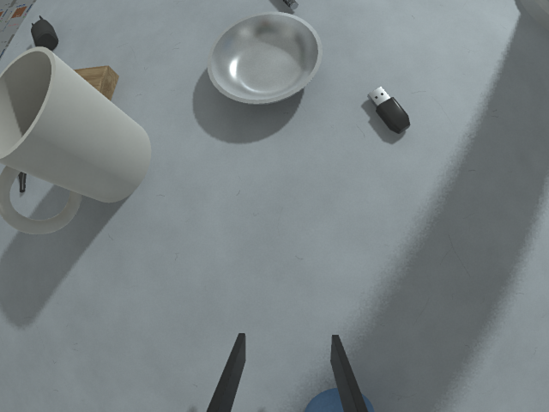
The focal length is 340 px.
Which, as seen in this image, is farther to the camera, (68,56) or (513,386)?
(68,56)

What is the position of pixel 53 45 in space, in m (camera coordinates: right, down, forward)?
(-0.245, -0.175, 0.292)

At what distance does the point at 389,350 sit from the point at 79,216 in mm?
252

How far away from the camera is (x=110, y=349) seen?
0.729 ft

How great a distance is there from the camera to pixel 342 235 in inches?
8.41

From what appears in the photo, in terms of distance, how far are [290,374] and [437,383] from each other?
0.098 m

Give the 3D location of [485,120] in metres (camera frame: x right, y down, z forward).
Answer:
(0.155, -0.063, 0.213)

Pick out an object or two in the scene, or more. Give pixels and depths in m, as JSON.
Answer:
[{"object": "plug", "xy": [389, 111], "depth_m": 0.214}, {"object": "mug", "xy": [58, 138], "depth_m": 0.154}, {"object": "bowl", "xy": [264, 57], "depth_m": 0.244}]

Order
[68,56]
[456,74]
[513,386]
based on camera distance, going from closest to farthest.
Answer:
[513,386] < [456,74] < [68,56]

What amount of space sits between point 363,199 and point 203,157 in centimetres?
11.5

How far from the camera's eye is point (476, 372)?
18.1 centimetres

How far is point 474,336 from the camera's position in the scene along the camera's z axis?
186mm

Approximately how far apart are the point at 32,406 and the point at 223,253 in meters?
0.248

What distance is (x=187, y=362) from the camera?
0.697 feet

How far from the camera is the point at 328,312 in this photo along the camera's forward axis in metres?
0.206

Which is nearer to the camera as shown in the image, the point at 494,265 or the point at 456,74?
the point at 494,265

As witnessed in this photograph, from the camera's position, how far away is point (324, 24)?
247 mm

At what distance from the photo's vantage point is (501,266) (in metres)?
0.192
